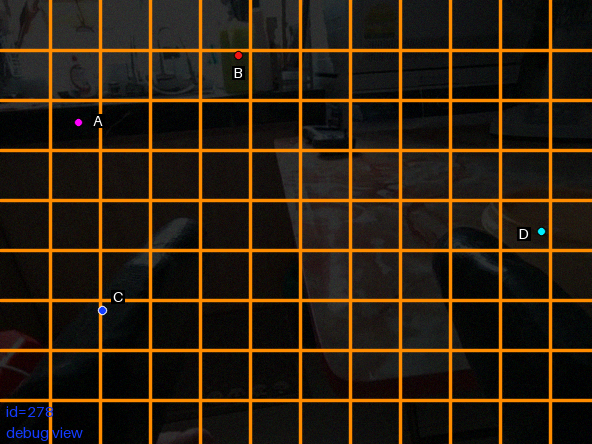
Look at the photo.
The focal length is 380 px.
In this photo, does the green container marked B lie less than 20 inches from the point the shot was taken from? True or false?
False
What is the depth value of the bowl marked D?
Around 9.9 inches
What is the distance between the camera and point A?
Around 41.7 inches
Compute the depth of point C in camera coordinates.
Around 2.5 inches
